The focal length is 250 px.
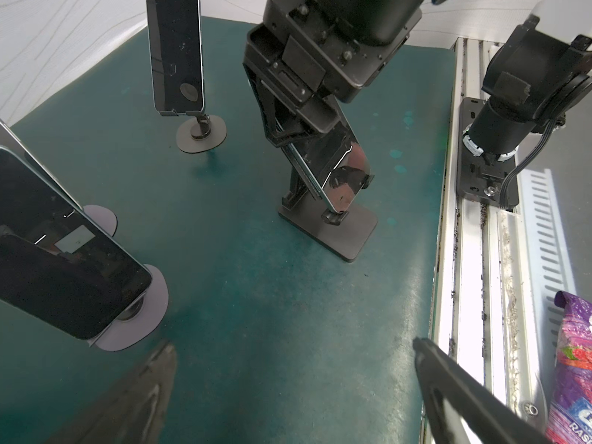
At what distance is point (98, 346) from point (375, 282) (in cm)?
29.5

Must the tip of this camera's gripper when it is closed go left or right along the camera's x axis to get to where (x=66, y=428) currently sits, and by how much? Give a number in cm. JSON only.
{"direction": "left", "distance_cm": 5.4}

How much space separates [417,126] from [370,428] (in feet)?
1.232

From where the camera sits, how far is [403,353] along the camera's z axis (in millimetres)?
245

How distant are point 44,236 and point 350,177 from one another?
0.834 ft

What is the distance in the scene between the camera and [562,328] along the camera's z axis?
0.232 meters

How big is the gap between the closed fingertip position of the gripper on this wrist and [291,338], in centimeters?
16.9

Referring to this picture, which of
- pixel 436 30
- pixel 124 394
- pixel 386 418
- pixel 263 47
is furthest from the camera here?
pixel 436 30

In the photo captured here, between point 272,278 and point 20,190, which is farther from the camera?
point 272,278

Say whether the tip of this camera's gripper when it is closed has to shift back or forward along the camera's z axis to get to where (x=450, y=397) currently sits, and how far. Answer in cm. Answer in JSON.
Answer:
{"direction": "back", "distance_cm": 1.9}

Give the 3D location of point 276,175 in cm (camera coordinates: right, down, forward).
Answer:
(-2.9, -6.2, 35.5)

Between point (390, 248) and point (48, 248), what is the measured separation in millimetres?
313

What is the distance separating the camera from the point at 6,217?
159 mm

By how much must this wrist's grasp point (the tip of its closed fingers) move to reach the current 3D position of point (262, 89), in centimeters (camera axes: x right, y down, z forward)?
(-2.3, -13.2, 7.1)

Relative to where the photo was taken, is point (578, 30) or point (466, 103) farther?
point (466, 103)

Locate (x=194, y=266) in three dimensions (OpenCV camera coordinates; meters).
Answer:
(-0.119, 0.049, 0.294)

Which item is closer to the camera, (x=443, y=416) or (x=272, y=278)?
(x=443, y=416)

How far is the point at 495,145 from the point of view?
12.91 inches

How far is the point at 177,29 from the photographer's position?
0.319 metres

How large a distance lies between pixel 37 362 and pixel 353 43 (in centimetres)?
38.3

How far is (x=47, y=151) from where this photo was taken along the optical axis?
395 mm

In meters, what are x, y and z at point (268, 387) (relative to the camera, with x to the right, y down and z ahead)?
(-0.025, 0.143, 0.235)

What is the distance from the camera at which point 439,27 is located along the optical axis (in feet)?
1.688

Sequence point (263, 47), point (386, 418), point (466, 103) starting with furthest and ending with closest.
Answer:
point (466, 103), point (386, 418), point (263, 47)

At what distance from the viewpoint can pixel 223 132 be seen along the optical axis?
15.74 inches

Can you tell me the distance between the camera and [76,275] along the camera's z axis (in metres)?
0.192

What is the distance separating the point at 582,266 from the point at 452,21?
19.14 inches
